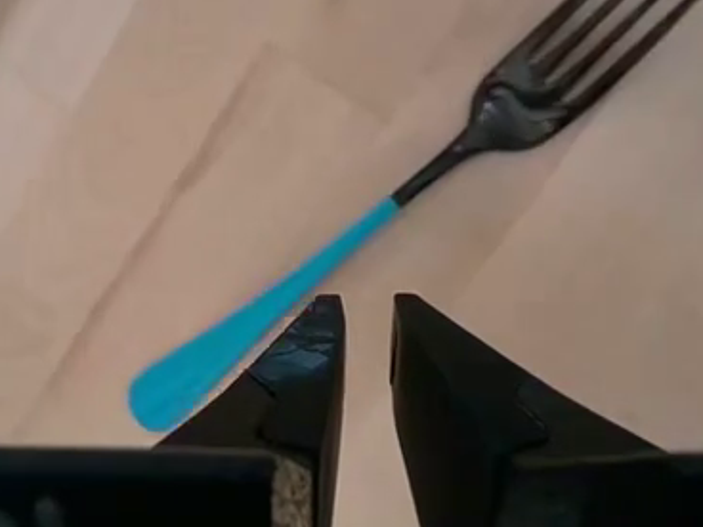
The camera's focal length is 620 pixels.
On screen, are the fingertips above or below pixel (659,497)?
The fingertips appear above pixel (659,497) in the photo.
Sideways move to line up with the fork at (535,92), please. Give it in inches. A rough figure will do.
2 in to the right, approximately.
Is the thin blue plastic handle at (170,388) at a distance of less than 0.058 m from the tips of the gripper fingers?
no
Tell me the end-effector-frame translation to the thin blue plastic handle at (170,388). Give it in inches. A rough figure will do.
The gripper should go 2 in to the left, 3 in down and 3 in forward.
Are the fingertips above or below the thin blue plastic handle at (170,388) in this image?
In the image, the fingertips are above the thin blue plastic handle at (170,388).
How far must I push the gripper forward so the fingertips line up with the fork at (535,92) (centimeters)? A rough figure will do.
Roughly 8 cm.
